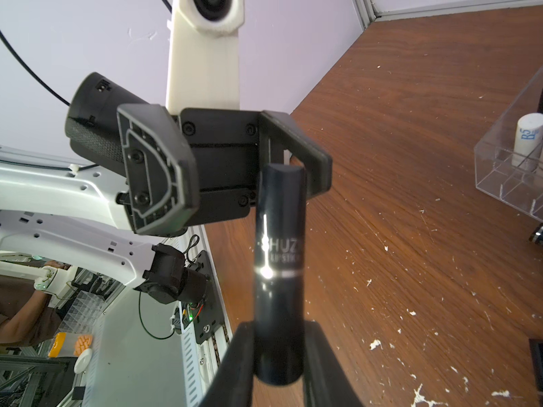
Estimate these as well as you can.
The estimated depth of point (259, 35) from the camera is 57.2 centimetres.
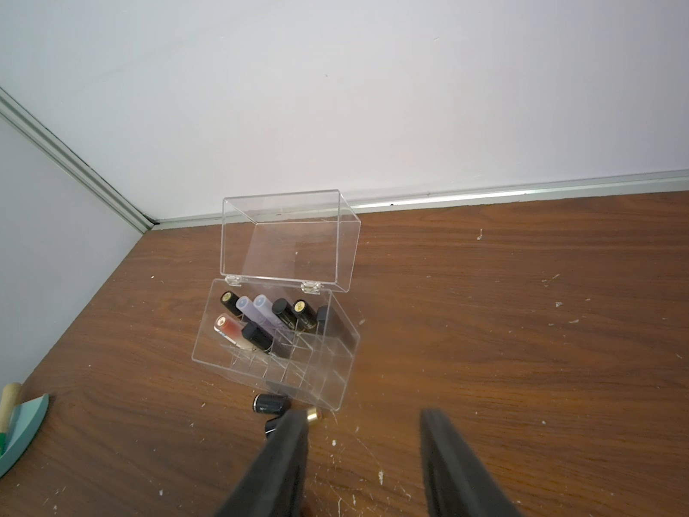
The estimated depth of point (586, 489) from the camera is 22.8 centimetres.
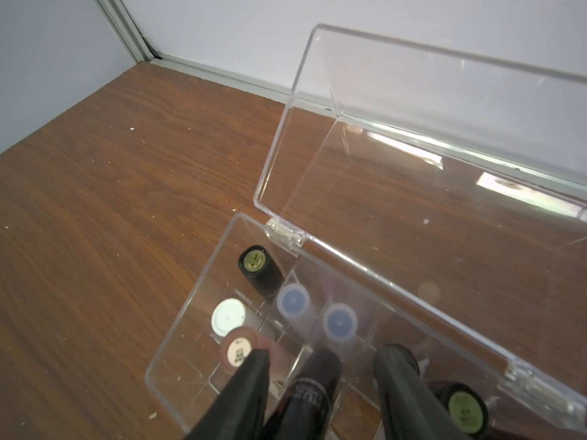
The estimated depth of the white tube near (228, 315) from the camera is 14.8 centimetres.
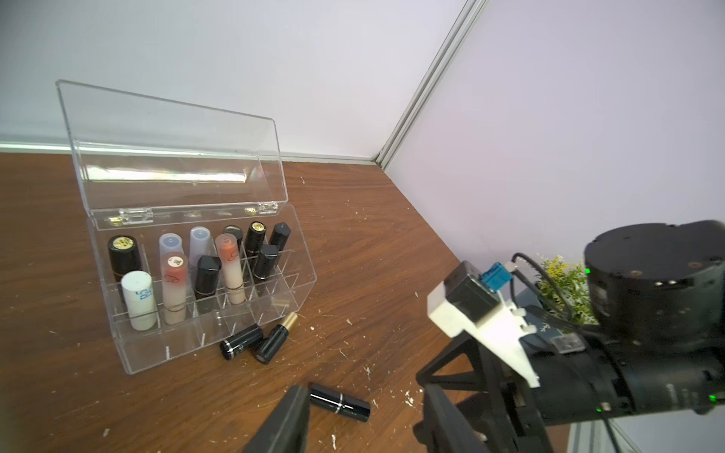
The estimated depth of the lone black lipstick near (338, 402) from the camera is 28.2 centimetres.
